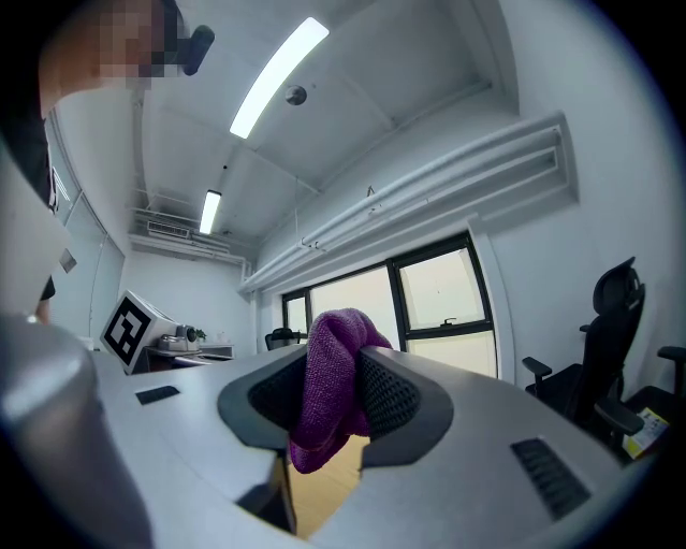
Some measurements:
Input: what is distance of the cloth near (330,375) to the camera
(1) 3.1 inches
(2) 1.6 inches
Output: (1) 3.1 inches
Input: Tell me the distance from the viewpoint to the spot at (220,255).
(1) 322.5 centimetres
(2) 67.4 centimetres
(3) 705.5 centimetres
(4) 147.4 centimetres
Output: (1) 322.5 centimetres
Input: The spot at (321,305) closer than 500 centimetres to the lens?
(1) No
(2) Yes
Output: (2) Yes
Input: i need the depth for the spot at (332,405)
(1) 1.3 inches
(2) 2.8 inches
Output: (2) 2.8 inches
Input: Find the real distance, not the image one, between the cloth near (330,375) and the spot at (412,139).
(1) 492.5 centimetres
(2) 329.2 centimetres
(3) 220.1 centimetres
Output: (3) 220.1 centimetres
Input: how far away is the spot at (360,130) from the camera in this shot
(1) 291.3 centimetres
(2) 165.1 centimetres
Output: (2) 165.1 centimetres
